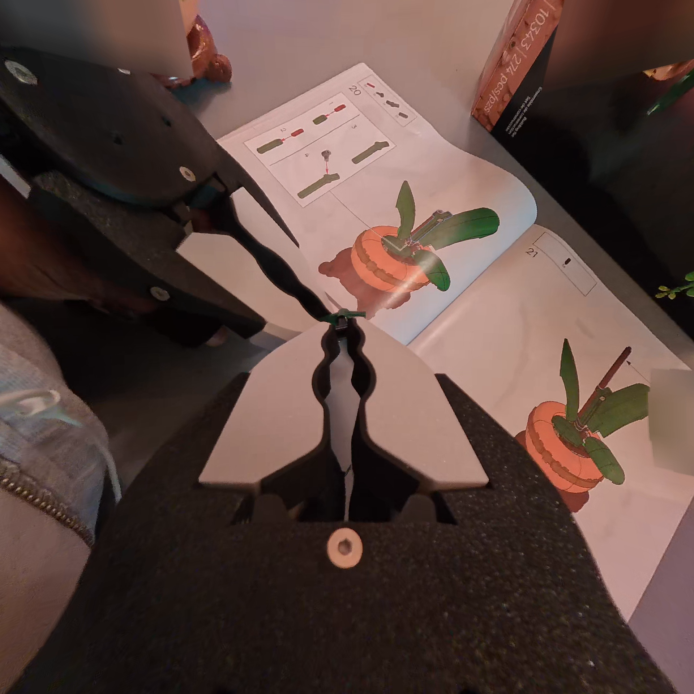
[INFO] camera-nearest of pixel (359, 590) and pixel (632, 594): pixel (359, 590)
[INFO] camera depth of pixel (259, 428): 7.5 cm
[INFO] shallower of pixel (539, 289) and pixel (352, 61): pixel (539, 289)
